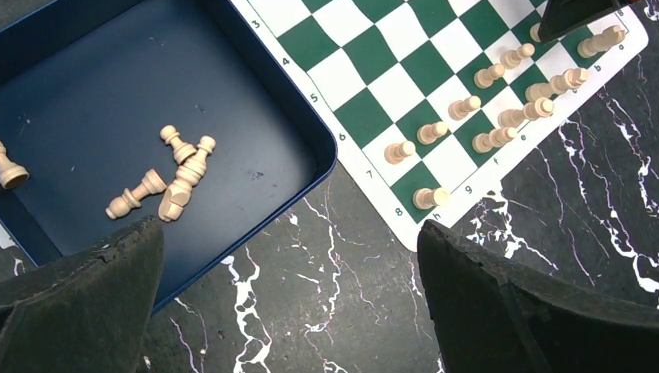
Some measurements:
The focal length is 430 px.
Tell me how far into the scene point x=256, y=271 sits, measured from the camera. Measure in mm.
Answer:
311 millimeters or so.
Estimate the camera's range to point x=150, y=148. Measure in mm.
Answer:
It's about 297 millimeters away.
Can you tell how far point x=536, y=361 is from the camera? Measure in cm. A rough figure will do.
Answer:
The camera is 8 centimeters from point x=536, y=361.
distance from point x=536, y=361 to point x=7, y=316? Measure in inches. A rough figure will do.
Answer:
4 inches
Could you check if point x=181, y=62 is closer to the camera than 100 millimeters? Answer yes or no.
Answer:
No.
